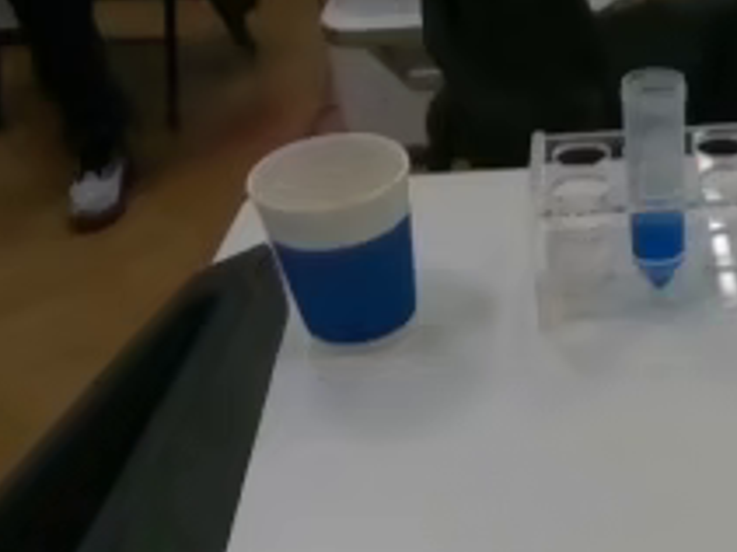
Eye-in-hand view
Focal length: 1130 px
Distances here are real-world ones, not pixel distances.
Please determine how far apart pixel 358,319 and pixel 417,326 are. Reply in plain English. Straight line: 1.5 inches.
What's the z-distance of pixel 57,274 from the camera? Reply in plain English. The camera is 85.6 inches from pixel 57,274.
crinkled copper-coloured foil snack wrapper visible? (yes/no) No.
